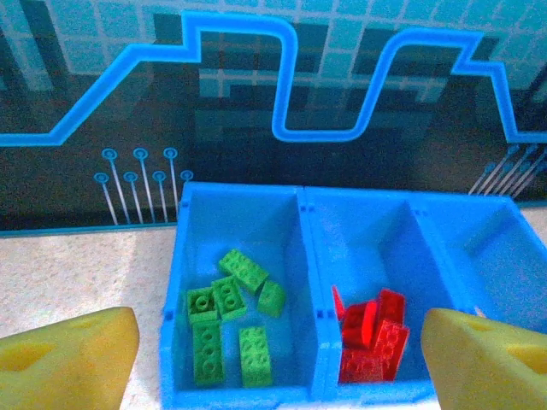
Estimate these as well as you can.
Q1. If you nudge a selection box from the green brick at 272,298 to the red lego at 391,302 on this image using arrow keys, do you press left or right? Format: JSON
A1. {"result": "right"}

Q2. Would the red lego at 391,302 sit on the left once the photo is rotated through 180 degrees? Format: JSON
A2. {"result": "yes"}

